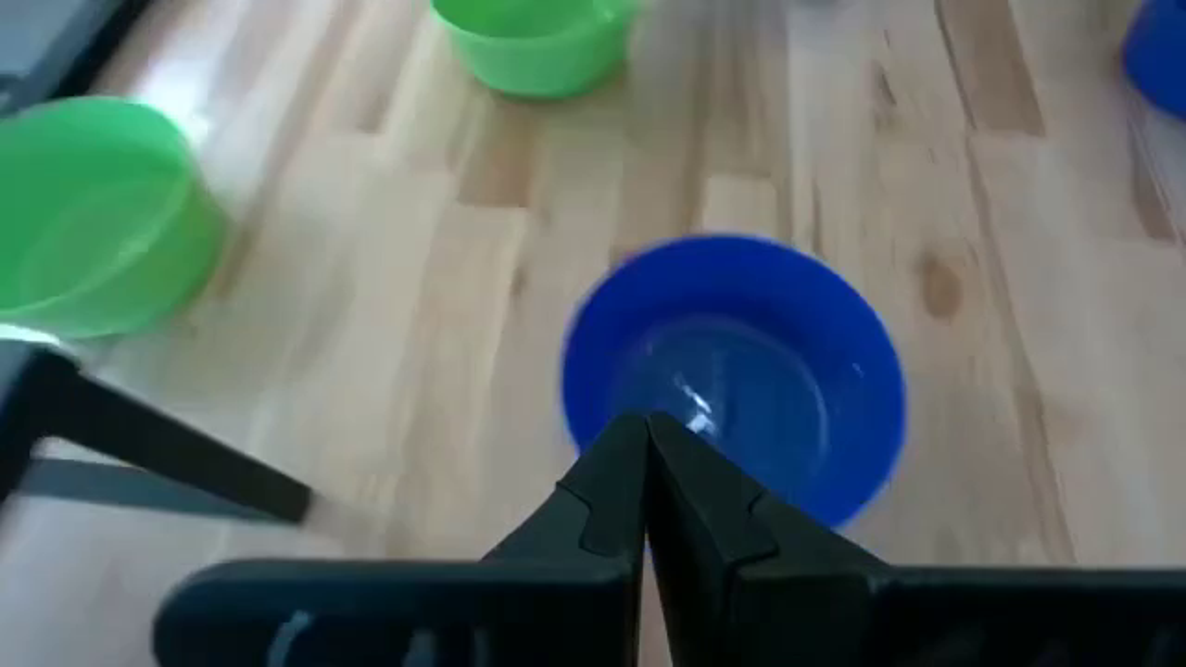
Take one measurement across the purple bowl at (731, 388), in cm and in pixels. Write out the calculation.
Real size ≈ 12.6 cm
Edge pixels: (575, 318), (904, 413)
Size in pixels = √((904 - 575)² + (413 - 318)²) = 342 px
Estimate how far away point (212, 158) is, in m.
0.337
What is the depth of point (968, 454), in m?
0.247
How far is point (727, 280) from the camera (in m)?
0.257
